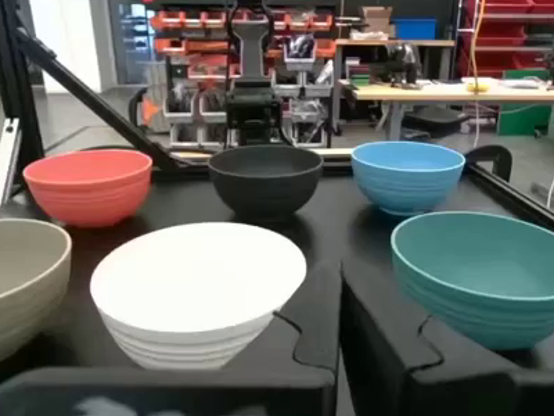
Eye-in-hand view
Operator: farther from camera: the spot at (526, 7) or the spot at (157, 154)?
1: the spot at (526, 7)
2: the spot at (157, 154)
Robot: 1
Operator: How far from the camera would you say the spot at (85, 46) is?
1: 47 inches
2: 197 inches
3: 97 inches
4: 23 inches
Robot: 2
Operator: Find the distance between the spot at (287, 11) and the camera.
1: 45 inches
2: 153 inches
3: 283 inches
4: 83 inches
Robot: 4
Operator: With the spot at (305, 365) as zero, what's the depth of the spot at (36, 117)?
1: 49 inches
2: 26 inches
Robot: 2
